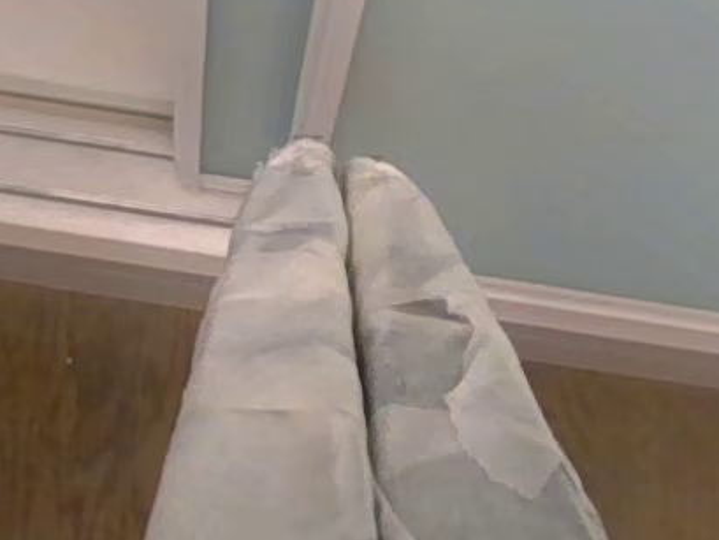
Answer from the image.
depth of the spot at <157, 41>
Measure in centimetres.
approximately 71.2 cm
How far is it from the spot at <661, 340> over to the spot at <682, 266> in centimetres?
approximately 8.3 cm
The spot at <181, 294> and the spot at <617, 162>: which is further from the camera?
the spot at <181, 294>
